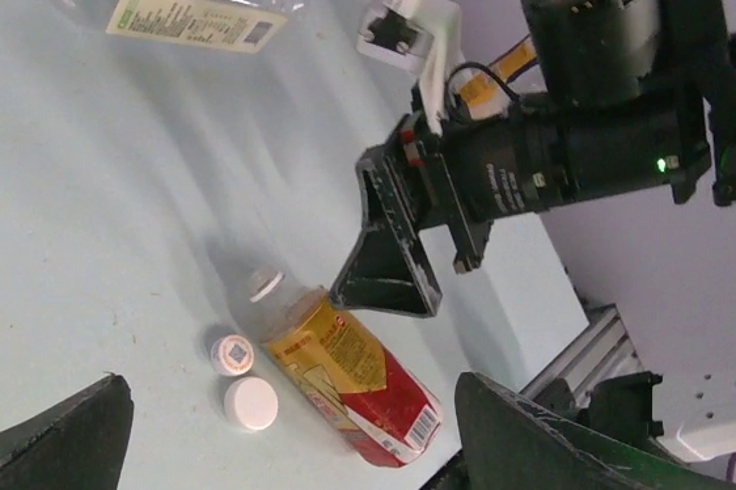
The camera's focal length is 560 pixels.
Question: Copying the photo's arrangement of the bottle near [368, 396] and the small white cap near [249, 398] onto a shelf, which side would the small white cap near [249, 398] occupy, left or right?
Answer: left

Question: If the small white cap near [249, 398] tows the bottle near [368, 396] behind it, which way is the pair heading in the image, right or left?
Answer: left

